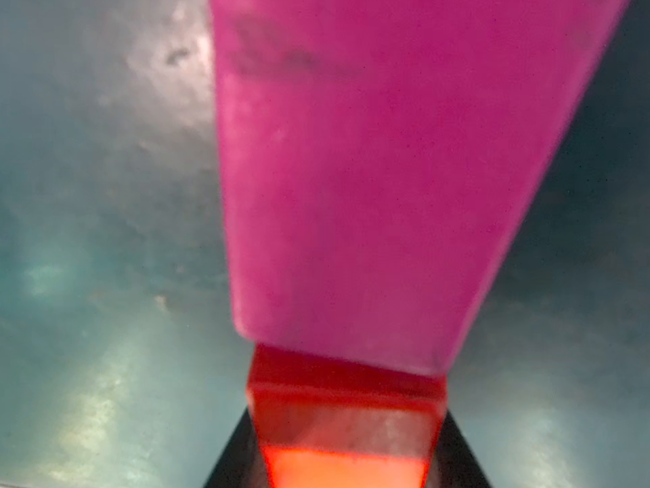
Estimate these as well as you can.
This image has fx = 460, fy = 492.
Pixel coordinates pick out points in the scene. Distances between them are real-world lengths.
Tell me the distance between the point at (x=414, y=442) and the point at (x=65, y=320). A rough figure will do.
That's roughly 0.07 m.
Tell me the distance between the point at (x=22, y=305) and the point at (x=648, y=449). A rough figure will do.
That's roughly 0.13 m.
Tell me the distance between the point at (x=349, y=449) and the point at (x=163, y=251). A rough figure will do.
That's roughly 0.05 m.
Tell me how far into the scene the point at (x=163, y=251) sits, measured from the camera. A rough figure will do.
Roughly 0.08 m.
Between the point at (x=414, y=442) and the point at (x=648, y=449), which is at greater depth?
The point at (x=648, y=449), by depth.
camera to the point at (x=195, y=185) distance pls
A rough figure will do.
Its depth is about 0.07 m.
